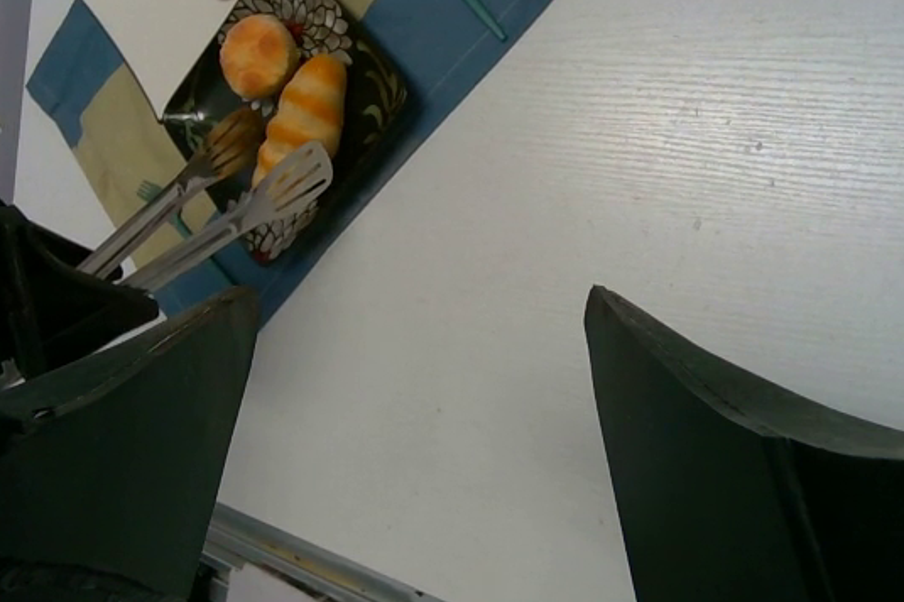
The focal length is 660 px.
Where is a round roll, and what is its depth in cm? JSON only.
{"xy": [259, 54], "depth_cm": 50.8}
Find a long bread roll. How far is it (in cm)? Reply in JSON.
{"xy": [301, 115], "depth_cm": 48.6}
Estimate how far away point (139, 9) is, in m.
0.626
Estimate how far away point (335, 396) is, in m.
0.519
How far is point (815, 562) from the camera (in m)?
0.063
